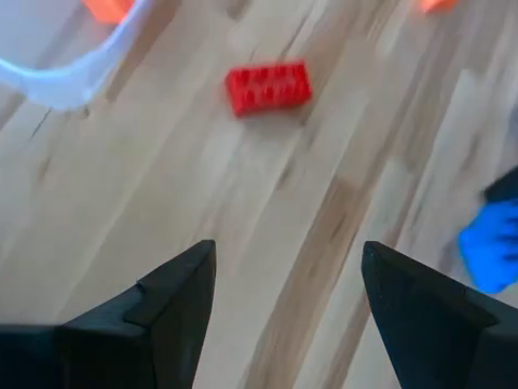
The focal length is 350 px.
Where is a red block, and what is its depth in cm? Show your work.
Position in the image: (267, 86)
Endpoints: (229, 93), (308, 79)
Apparent span = √((308 − 229)² + (93 − 79)²) = 80 px
True span ≈ 6.7 cm
Depth = focal length × true span ÷ apparent span = 350 × 6.7 ÷ 80 = 29.3 cm
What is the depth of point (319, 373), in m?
0.287
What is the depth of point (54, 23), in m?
0.234
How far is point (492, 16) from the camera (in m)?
0.411
